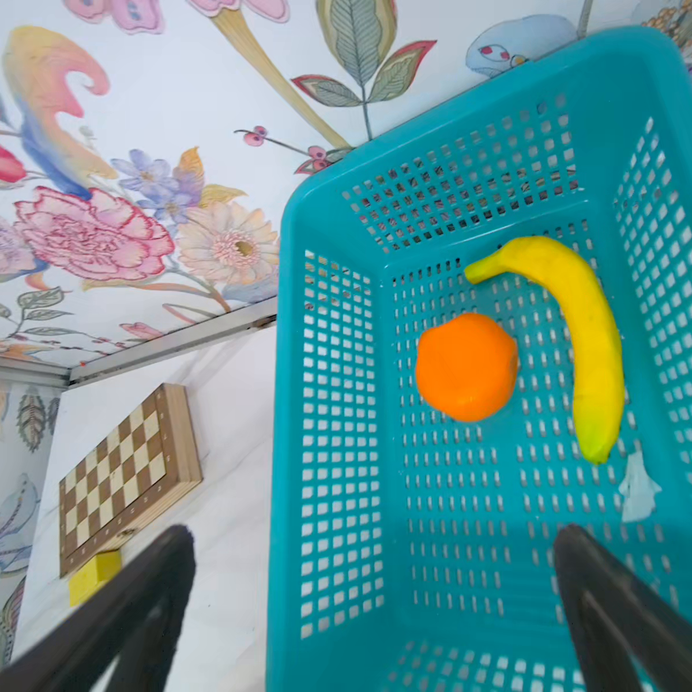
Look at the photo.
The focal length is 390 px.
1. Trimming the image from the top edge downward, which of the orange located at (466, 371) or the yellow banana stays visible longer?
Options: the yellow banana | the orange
the orange
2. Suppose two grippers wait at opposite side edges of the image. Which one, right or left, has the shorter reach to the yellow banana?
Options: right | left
right
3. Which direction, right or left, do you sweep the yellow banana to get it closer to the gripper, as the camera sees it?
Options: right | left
left
